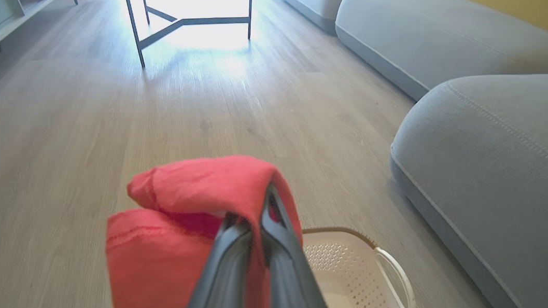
(1) The spot at column 41, row 215 — depth (centimeters)?
Solution: 61.5
(2) Camera distance of the spot at column 157, row 1 (centimeters)?
Solution: 197.5
(3) With the spot at column 314, row 233 as zero, what's the depth of the spot at column 80, row 30 (centimeters)?
Solution: 105.9
(4) Please compare the spot at column 74, row 85 and the spot at column 541, row 178 and say which is nearer to the camera.
Solution: spot at column 541, row 178
(5) Determine the distance from the spot at column 157, row 1 to the spot at column 541, row 178. Measure in centimeters.
Solution: 243.3
(6) In this picture, how far from the camera is the spot at column 411, row 52 (centimeters)?
Solution: 109.7
